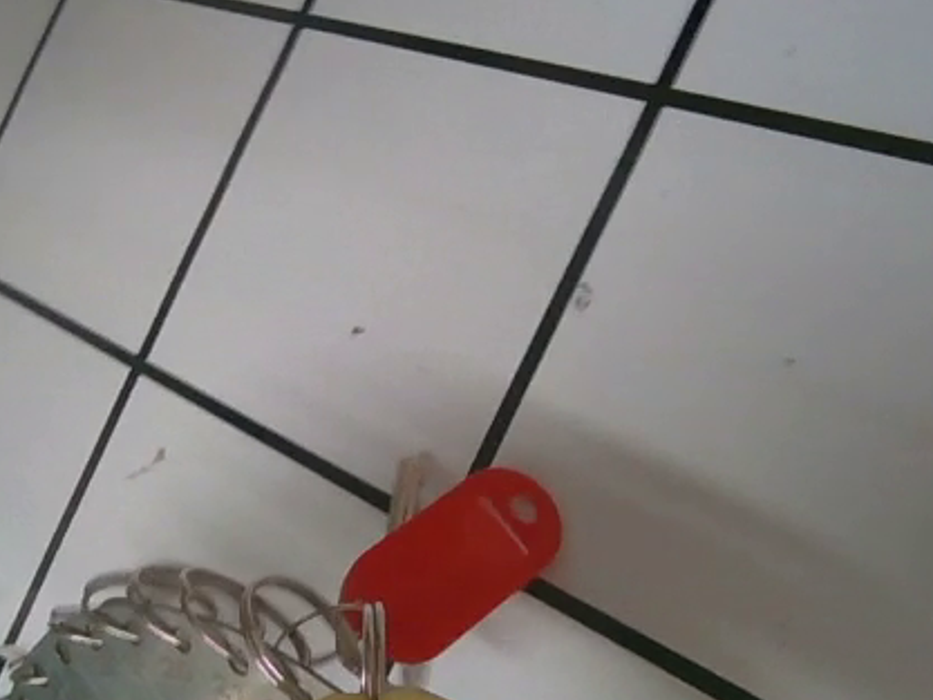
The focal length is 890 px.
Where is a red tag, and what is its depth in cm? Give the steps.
Pixel: (470, 551)
Edge pixels: (418, 512), (493, 607)
Apparent size = √((493 - 418)² + (607 - 512)²) = 121 px
Actual size ≈ 2.2 cm
Distance from the camera = focal length · actual size / apparent size = 890 · 2.2 / 121 = 16.2 cm
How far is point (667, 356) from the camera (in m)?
0.17
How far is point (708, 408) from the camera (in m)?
0.16
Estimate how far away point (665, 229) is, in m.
0.17
